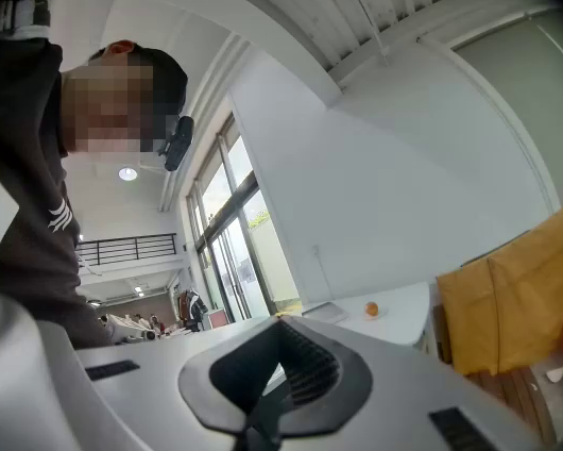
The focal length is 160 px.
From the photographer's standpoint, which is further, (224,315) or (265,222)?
(224,315)

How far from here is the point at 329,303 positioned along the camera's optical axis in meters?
1.233

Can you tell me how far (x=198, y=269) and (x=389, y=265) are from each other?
4722mm

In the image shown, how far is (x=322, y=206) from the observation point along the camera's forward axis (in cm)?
146.5

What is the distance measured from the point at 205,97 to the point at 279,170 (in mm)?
2686

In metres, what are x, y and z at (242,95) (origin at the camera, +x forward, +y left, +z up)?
(2.277, 0.642, 2.212)

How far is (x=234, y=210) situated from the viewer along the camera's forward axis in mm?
2918

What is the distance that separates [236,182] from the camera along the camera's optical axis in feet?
9.805

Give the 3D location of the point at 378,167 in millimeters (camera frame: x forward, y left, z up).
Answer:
(1113, -755, 458)

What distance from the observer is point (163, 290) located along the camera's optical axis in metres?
5.511

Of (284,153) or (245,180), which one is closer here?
(284,153)

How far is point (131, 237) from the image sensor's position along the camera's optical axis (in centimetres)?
412.3

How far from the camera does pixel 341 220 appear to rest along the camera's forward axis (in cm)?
134.4

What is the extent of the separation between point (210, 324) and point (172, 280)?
136.83 inches

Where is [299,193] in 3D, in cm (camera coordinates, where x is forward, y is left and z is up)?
(163.4, -18.1, 33.5)

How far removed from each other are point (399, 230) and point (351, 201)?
0.447 meters

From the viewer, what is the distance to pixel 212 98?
109.56 inches

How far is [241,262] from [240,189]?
4.421 feet

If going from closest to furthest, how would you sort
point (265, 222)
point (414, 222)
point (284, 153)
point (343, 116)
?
point (414, 222), point (343, 116), point (284, 153), point (265, 222)

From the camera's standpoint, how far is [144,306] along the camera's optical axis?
186.22 inches

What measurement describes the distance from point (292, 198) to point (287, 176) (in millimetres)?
264

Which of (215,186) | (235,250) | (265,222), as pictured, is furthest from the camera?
(215,186)

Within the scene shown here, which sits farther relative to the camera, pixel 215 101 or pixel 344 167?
pixel 215 101
